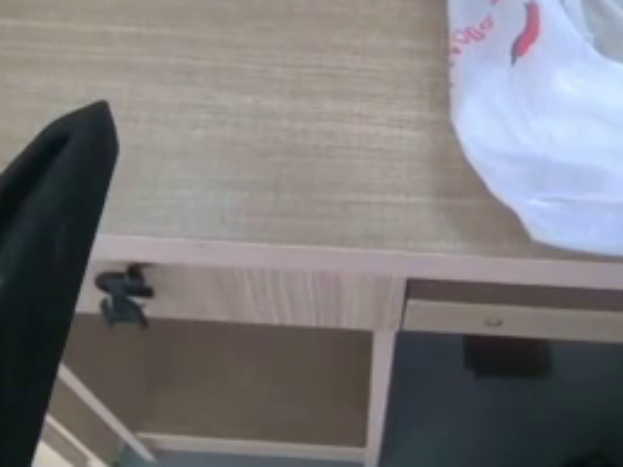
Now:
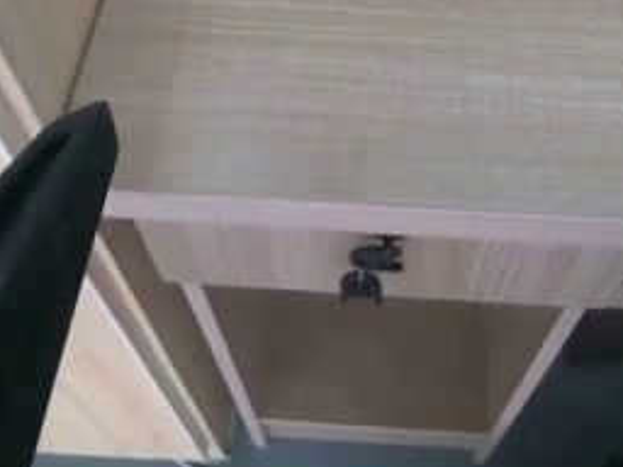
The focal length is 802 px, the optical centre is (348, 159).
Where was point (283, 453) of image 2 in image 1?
[173, 466]
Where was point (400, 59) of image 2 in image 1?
[151, 80]
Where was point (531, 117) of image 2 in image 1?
[274, 140]
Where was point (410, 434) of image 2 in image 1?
[295, 447]
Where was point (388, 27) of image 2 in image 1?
[146, 47]
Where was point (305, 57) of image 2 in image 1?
[54, 78]
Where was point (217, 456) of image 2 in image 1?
out of view
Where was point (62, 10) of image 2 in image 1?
out of view
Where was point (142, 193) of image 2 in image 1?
out of view
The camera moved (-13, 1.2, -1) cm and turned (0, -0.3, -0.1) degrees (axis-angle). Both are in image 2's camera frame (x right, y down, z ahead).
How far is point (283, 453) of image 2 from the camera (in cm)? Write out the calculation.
Same point in image 1: (173, 466)
Lens distortion: small
Corrected for the turn = (173, 466) rotated by (0, 0.3, 0.1) degrees = (177, 465)
Parallax in x = 177 - 283 = -106 px
Pixels from centre = 177 - 348 = -171 px
Depth = (focal length * move right - pixels from centre * move ahead) / parallax = (802 * (-13) - (-171) * (-1)) / (-106) = (-10426 - 171) / (-106) = -10597 / (-106) = 100.0 cm
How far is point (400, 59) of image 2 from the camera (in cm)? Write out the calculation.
Same point in image 1: (151, 80)
Lens distortion: small
Corrected for the turn = (151, 80) rotated by (0, 0.3, 0.1) degrees = (156, 80)
Parallax in x = 156 - 400 = -244 px
Pixels from centre = 156 - 348 = -192 px
Depth = (focal length * move right - pixels from centre * move ahead) / parallax = (802 * (-13) - (-192) * (-1)) / (-244) = (-10426 - 192) / (-244) = -10618 / (-244) = 43.5 cm
